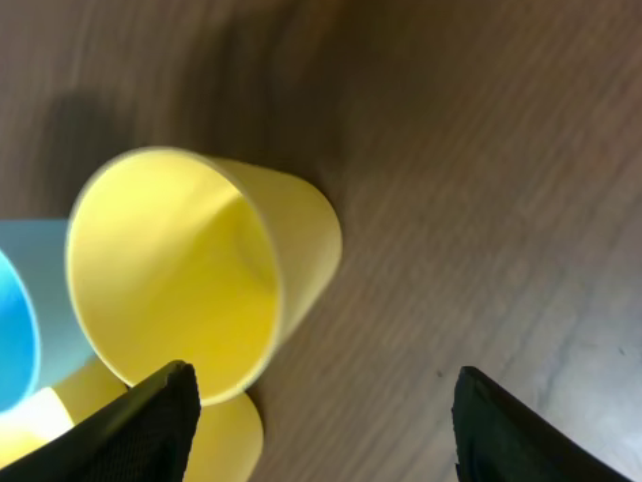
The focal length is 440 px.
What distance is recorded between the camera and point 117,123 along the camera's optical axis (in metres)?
0.225

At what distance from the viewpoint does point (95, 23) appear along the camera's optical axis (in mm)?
221

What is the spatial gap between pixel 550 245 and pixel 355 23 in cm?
11.4

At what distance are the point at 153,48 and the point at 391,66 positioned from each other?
11.7 centimetres

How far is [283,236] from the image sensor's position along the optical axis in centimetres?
12.9

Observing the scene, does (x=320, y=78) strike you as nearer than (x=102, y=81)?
Yes

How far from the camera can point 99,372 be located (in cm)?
23.6

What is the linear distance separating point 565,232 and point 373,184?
0.074 metres

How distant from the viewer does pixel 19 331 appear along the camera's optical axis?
195mm

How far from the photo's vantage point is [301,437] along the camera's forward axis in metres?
0.216

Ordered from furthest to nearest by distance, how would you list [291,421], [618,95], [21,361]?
1. [291,421]
2. [21,361]
3. [618,95]

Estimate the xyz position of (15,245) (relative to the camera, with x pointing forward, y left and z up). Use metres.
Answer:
(0.156, 0.109, -0.002)

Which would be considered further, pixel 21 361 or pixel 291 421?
pixel 291 421

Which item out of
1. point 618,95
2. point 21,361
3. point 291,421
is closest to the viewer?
point 618,95

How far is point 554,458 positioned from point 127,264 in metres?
0.139

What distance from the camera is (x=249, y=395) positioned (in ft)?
0.733

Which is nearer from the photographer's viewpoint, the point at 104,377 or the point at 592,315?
the point at 592,315

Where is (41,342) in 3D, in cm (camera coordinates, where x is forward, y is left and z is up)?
(15.1, 9.6, -3.5)

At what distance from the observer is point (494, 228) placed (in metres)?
0.169

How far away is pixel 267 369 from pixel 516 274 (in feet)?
0.403

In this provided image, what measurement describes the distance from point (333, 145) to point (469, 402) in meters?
0.123

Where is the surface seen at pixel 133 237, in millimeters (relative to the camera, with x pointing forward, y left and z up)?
(154, 65, 1)

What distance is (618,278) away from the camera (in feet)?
0.514
